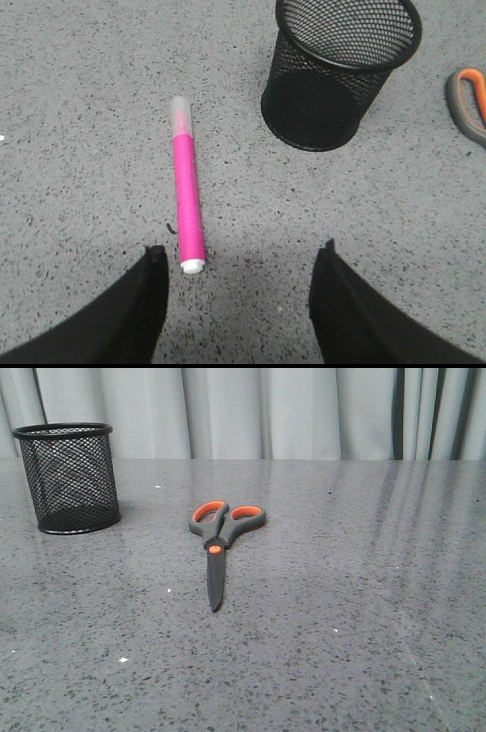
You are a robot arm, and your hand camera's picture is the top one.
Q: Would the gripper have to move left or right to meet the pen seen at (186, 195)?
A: left
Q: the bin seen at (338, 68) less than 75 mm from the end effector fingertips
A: no
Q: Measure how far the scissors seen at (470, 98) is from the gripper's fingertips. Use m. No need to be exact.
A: 0.30 m
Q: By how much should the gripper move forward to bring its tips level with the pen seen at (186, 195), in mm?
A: 129 mm
